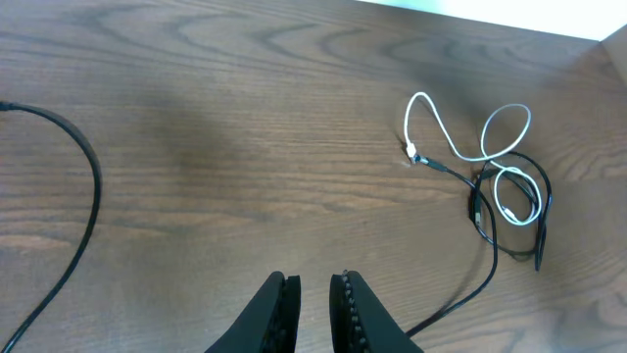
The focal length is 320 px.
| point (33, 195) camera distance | 0.273 metres |
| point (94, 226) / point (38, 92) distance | 0.147 metres |
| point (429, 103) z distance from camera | 0.494 metres |
